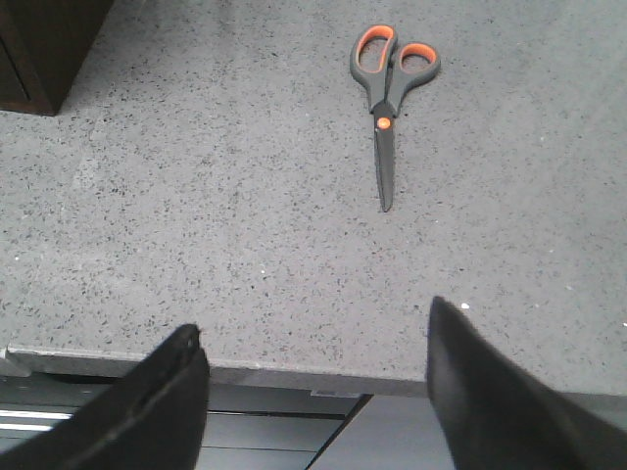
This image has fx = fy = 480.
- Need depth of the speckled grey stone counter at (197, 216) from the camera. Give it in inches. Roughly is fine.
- Around 13 inches
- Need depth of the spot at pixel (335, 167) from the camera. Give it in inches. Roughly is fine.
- Around 14 inches
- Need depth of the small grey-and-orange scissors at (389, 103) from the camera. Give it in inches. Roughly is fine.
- Around 16 inches
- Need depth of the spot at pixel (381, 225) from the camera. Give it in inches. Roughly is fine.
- Around 13 inches
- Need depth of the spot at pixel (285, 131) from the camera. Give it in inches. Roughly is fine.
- Around 15 inches
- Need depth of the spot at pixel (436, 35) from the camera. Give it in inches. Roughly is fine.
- Around 18 inches
